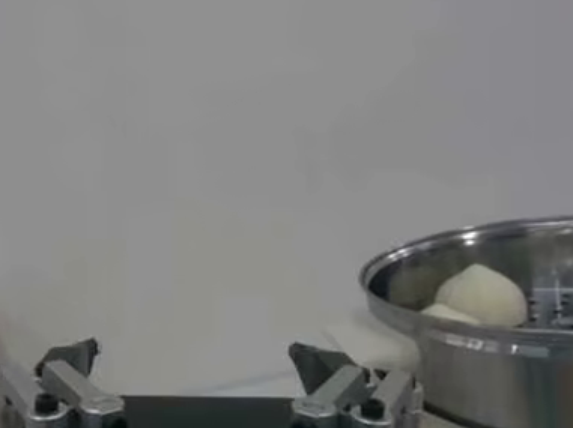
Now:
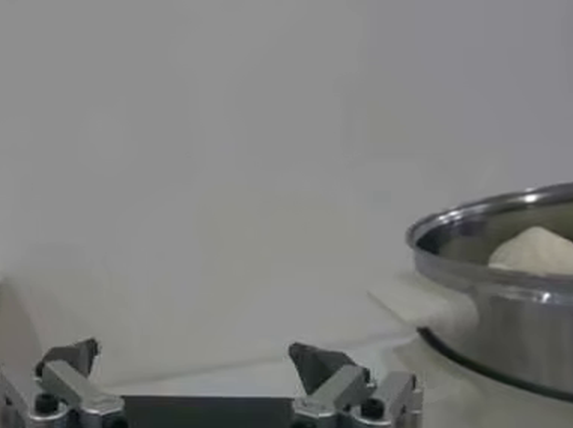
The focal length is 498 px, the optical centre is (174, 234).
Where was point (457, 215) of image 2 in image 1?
[405, 253]
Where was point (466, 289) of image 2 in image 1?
[410, 331]
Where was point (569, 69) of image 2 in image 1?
[510, 108]
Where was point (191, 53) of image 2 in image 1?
[160, 92]
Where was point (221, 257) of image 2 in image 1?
[192, 287]
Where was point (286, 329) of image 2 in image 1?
[256, 355]
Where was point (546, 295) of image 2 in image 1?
[480, 342]
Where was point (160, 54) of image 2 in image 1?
[130, 93]
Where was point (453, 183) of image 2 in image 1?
[409, 214]
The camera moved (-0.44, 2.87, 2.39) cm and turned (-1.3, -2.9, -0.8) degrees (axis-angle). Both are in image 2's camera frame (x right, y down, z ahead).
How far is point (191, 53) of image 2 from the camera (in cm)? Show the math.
In image 1: (160, 92)
Lens distortion: small
With the camera's turn undone = (160, 92) rotated by (1.3, 2.9, 0.8) degrees = (187, 80)
Disparity in y = 80 - 53 = 27 px
Pixels from centre = 80 - 234 = -154 px
Depth = (focal length * move down - pixels from centre * move ahead) / disparity = (498 * 2.87 - (-154) * 2.39) / 27 = (1429.26 - (-368.06)) / 27 = 1797.32 / 27 = 66.6 cm
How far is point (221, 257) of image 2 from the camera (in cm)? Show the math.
In image 1: (192, 287)
Lens distortion: small
With the camera's turn undone = (192, 287) rotated by (1.3, 2.9, 0.8) degrees = (217, 276)
Disparity in y = 276 - 257 = 19 px
Pixels from centre = 276 - 234 = 42 px
Depth = (focal length * move down - pixels from centre * move ahead) / disparity = (498 * 2.87 - 42 * 2.39) / 19 = (1429.26 - 100.38) / 19 = 1328.88 / 19 = 69.9 cm
